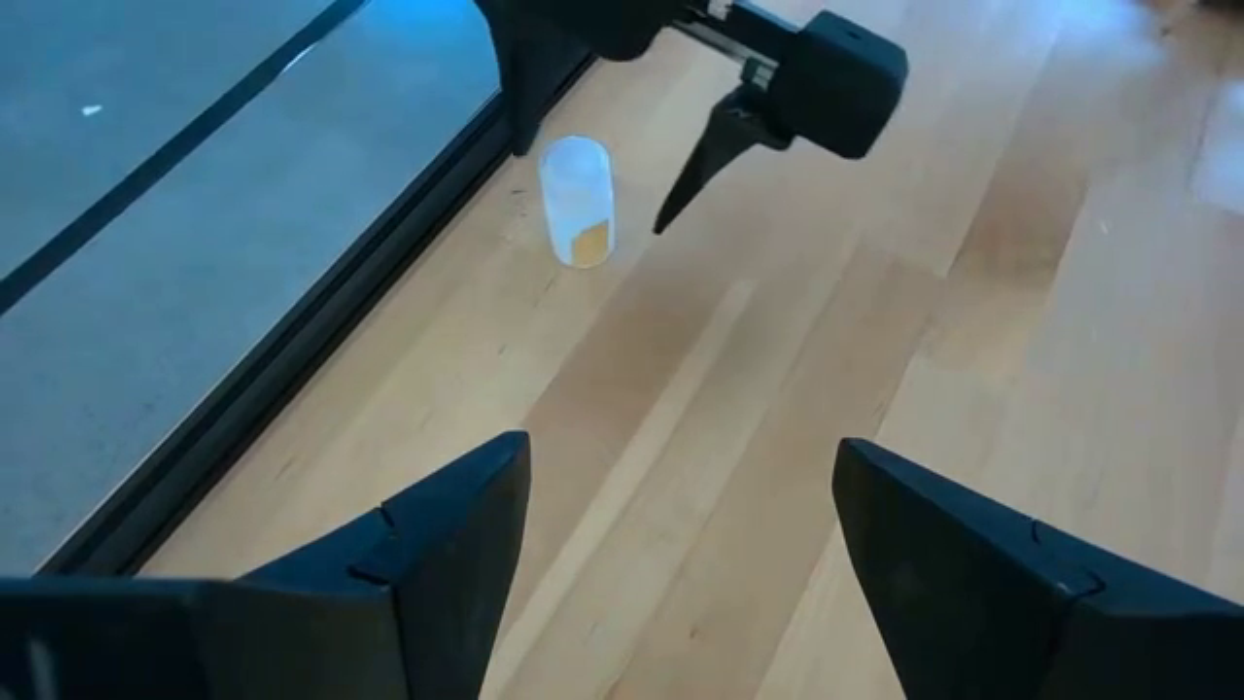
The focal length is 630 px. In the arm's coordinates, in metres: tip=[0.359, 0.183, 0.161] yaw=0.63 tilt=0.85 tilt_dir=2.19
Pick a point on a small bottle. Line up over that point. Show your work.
Small bottle: at (576, 181)
Where the gripper would land: (651, 601)
Error right in the image ≈ -0.033 m
Error up in the image ≈ 0.162 m
Image right, in the arm's axes = (cos(yaw), sin(yaw)) = (cos(0.63), sin(0.63)) = (0.808, 0.589)
Image up, in the arm's axes = (-sin(yaw), cos(yaw)) = (-0.589, 0.808)
Move = error right × image right + error up × image up = -0.033 × (0.808, 0.589) + 0.162 × (-0.589, 0.808) = (-0.122, 0.111) m
Goal = tip + move = (0.359, 0.183) + (-0.122, 0.111) = (0.237, 0.294) m
Distance to move = √((-0.122)² + 0.111²) = 0.165 m
Already lined up (within 0.02 m)? 0.165 ≥ 0.02, so no
